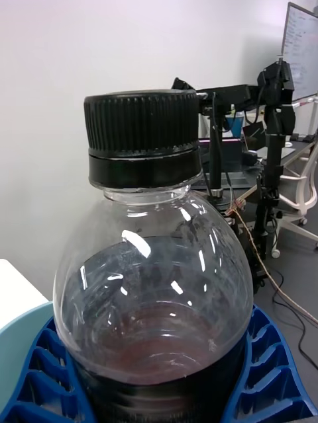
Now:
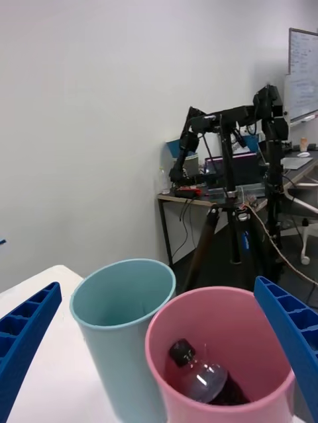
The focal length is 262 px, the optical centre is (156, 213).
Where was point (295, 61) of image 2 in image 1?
[289, 41]
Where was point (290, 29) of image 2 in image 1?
[289, 4]
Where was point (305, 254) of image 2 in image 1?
[276, 247]
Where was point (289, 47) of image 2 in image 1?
[286, 25]
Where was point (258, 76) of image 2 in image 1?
[250, 53]
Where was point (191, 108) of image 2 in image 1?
[176, 79]
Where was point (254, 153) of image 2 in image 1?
[238, 139]
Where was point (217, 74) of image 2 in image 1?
[207, 45]
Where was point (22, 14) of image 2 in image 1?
out of view
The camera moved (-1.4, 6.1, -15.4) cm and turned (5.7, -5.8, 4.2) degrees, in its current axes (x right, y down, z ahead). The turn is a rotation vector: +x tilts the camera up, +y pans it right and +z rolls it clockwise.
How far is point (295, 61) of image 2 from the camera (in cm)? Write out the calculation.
Match in image 1: (289, 41)
Lens distortion: too large to triangulate
Estimated depth ≈ 277.6 cm
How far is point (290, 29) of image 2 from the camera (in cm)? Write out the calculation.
Match in image 1: (289, 4)
Lens distortion: too large to triangulate
Estimated depth ≈ 261.0 cm
